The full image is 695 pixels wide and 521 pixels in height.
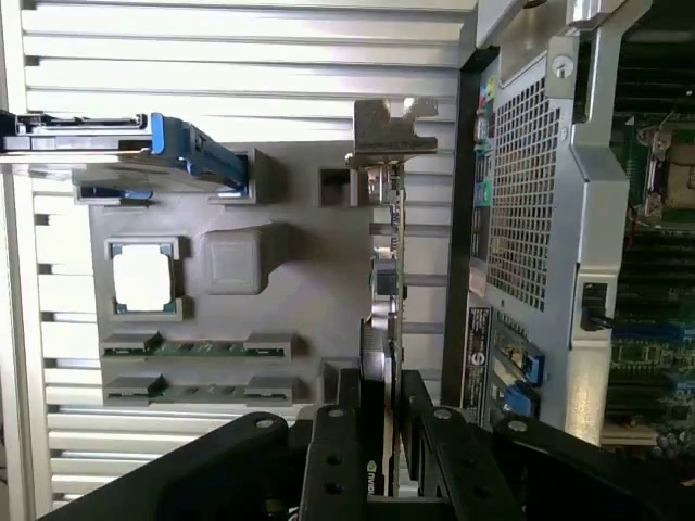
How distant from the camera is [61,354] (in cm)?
35.0

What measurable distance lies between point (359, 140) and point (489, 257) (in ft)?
0.577

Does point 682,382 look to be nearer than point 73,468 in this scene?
Yes

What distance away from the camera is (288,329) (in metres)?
0.338

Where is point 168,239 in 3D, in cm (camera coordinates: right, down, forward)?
(-13.4, -2.0, 32.2)

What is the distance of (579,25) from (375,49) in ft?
0.594

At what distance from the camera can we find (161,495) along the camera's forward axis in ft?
0.247

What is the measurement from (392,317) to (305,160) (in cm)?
21.0

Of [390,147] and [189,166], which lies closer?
[390,147]

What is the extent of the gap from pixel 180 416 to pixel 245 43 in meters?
0.303

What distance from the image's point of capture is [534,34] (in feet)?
0.843

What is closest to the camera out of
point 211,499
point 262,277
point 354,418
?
point 211,499

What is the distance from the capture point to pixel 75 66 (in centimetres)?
32.7

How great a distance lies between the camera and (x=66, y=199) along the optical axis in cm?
33.5

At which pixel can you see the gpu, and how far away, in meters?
(388,272), 0.148 meters

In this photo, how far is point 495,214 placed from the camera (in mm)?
269

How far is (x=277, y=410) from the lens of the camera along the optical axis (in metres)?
0.352

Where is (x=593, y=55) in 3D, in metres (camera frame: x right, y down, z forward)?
(0.100, -0.085, 0.172)
